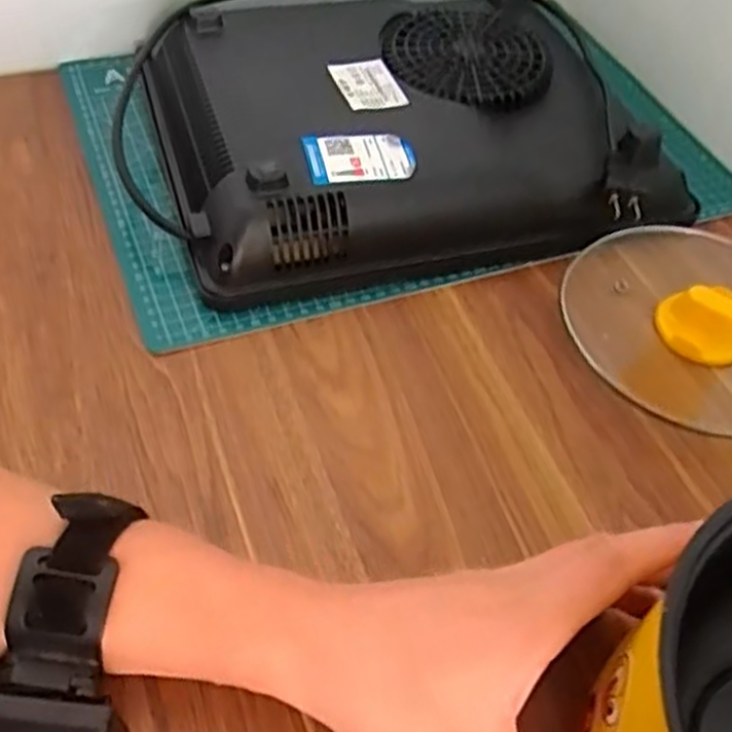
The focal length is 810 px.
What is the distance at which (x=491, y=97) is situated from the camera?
54.8 centimetres

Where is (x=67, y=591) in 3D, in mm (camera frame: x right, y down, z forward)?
(-111, 84, 300)

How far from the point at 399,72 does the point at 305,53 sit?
66 mm

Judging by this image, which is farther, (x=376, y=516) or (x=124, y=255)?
(x=124, y=255)

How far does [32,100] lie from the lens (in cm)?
57.4

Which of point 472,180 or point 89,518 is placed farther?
point 472,180

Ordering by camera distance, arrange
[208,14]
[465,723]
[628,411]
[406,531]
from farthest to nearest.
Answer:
[208,14]
[628,411]
[406,531]
[465,723]

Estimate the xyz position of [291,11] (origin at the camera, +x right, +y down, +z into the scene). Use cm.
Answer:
(-5.5, -26.0, 58.3)

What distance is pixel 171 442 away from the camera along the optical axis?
41.2 cm

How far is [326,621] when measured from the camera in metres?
0.307

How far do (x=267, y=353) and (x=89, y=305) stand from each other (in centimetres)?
10.7

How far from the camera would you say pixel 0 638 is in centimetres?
30.2

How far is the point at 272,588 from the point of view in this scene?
320mm

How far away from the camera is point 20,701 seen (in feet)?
0.980

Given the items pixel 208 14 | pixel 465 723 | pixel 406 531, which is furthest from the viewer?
pixel 208 14

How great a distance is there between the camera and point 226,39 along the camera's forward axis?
55.7 cm

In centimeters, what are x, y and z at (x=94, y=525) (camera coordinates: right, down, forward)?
(-10.6, 6.2, 31.3)

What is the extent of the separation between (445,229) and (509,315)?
66 millimetres

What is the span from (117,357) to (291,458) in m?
0.116

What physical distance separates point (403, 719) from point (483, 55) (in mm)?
459

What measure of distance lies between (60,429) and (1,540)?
0.397 ft

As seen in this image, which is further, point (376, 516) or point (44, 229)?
point (44, 229)

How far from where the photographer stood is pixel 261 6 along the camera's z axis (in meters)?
0.585
